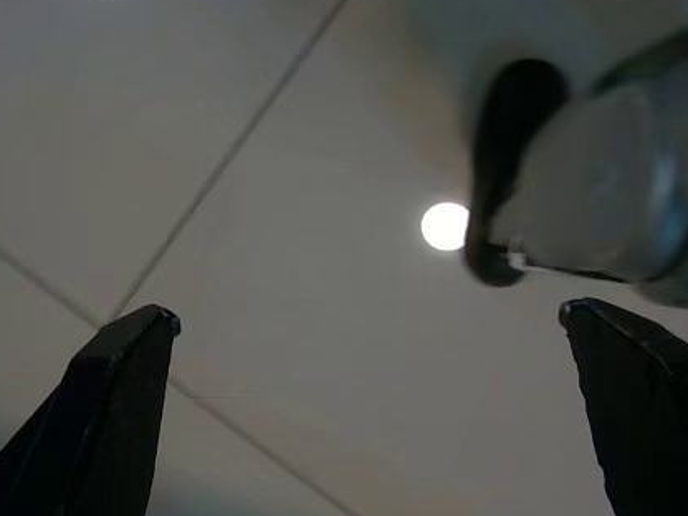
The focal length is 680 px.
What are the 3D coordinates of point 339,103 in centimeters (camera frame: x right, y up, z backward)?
(-0.4, 14.3, -61.5)

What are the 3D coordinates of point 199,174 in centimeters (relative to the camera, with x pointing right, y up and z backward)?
(-14.2, 8.2, -64.9)

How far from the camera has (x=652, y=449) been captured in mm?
85

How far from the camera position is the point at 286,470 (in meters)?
0.751

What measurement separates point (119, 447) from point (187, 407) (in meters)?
0.685

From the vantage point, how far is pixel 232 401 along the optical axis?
727 millimetres

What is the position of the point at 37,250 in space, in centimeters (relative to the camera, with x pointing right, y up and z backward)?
(-32.9, 0.8, -70.1)

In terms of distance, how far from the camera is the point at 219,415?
28.92 inches

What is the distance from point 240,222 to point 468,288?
23.2cm

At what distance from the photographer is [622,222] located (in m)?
0.242

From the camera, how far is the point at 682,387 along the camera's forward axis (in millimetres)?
81

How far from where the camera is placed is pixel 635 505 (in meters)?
0.090

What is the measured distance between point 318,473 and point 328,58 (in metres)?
0.444

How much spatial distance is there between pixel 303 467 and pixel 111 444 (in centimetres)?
70.2

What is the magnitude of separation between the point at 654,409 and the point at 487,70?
0.544 meters

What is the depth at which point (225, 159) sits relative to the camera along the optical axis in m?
0.641

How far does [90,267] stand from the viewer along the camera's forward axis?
2.284 feet
